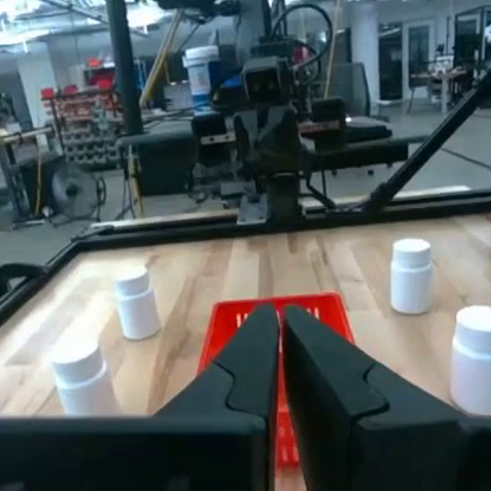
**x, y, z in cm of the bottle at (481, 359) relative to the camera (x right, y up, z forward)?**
(14.4, -6.7, 26.3)

